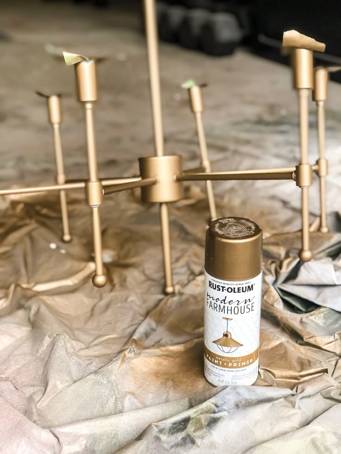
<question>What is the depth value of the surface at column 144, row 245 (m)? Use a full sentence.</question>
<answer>The surface at column 144, row 245 is at a depth of 1.461 m.</answer>
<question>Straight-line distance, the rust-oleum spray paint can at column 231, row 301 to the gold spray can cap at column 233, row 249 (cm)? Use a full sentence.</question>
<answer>The distance separating the rust-oleum spray paint can at column 231, row 301 and the gold spray can cap at column 233, row 249 is roughly 6.9 cm.</answer>
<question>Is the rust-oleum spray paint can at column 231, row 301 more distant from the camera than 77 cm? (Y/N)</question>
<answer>Y</answer>
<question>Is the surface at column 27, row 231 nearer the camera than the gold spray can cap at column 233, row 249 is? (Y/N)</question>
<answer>N</answer>
